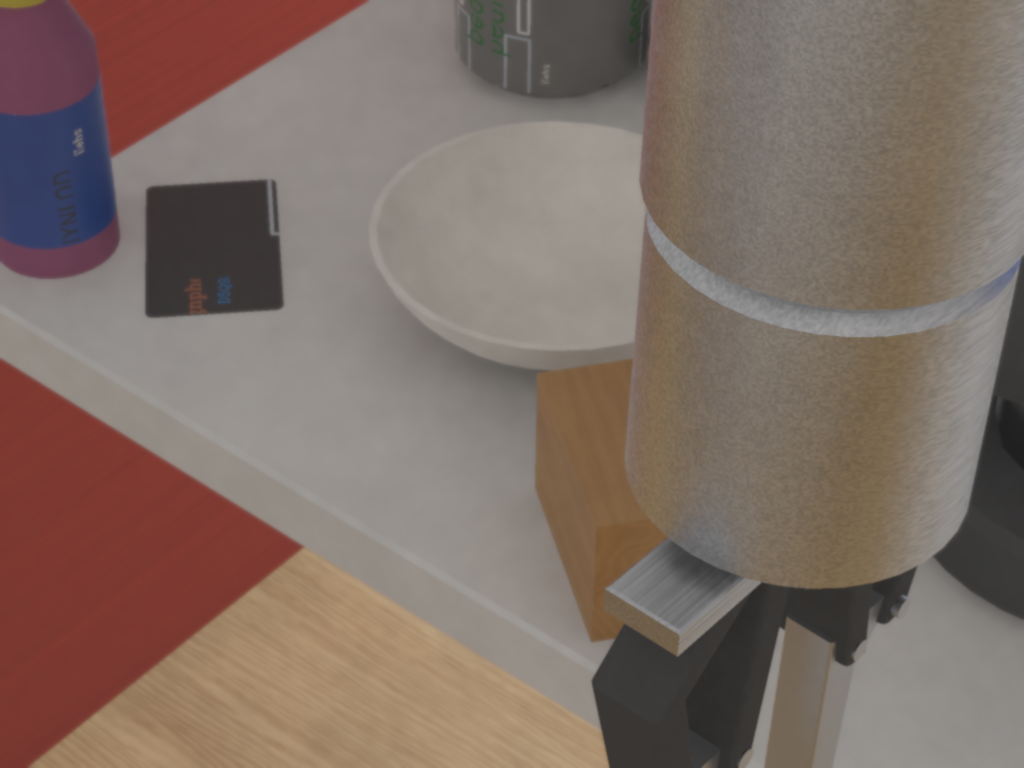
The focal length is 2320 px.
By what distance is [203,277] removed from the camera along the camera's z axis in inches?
36.26

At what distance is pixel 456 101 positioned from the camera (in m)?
1.017

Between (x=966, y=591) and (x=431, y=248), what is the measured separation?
255 mm

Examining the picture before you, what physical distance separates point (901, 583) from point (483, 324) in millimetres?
461

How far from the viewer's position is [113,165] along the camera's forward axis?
38.53 inches

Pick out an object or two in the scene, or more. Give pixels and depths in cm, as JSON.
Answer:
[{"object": "bowl", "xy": [520, 242], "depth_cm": 93.5}]

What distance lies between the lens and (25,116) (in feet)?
2.852

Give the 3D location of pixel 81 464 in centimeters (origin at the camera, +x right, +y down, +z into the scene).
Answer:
(-30.1, 5.6, 162.7)

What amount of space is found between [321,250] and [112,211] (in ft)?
0.277

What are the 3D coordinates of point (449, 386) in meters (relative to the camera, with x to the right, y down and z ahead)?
(-0.024, 0.001, 0.874)

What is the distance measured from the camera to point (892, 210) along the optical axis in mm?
328

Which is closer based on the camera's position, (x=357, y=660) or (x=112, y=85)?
(x=112, y=85)

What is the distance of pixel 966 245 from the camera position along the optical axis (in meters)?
0.336

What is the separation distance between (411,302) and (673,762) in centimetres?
46.9

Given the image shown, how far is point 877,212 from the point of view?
32.8 centimetres

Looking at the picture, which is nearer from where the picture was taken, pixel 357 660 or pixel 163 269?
pixel 163 269

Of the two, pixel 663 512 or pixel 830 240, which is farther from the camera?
pixel 663 512

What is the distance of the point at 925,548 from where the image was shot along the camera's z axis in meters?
0.381
